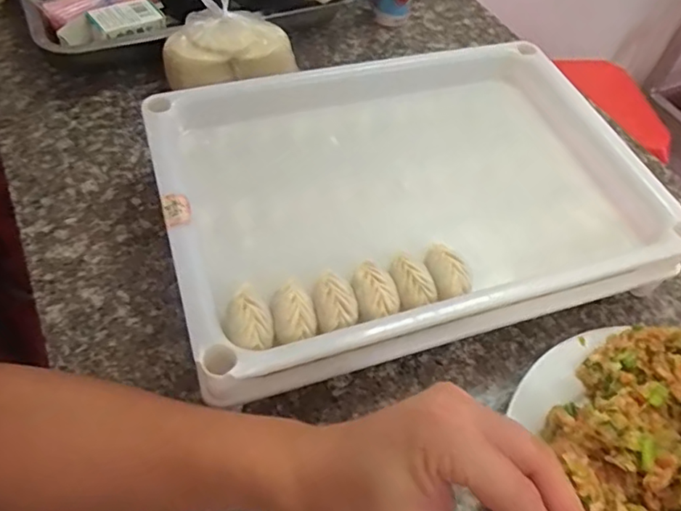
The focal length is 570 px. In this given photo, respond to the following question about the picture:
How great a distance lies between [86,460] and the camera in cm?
31.2

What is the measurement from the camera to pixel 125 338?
0.431m

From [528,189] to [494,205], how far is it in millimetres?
40

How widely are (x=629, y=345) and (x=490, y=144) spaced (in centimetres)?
20.0

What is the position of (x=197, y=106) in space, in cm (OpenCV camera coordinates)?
(-12.0, -12.7, 47.4)

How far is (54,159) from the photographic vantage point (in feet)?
1.733

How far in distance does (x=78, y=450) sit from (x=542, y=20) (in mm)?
1477

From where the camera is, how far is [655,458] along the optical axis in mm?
361

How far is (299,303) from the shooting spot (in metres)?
0.369

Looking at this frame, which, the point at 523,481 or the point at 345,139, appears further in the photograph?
the point at 345,139

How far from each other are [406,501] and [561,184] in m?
0.319

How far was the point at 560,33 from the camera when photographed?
145.7 centimetres

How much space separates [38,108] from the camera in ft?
1.841

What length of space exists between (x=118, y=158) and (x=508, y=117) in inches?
14.42

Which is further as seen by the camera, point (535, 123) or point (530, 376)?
point (535, 123)

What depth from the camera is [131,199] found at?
507 millimetres

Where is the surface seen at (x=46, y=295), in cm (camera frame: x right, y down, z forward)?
(-22.7, 3.0, 44.3)

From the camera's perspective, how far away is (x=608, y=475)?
368 mm

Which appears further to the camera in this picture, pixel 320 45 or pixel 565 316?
pixel 320 45

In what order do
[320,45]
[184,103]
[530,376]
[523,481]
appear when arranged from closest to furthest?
[523,481]
[530,376]
[184,103]
[320,45]

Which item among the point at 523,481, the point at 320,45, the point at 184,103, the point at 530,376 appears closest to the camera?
the point at 523,481

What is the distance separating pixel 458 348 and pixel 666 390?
0.140m

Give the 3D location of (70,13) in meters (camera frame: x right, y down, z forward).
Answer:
(-0.279, -0.252, 0.577)
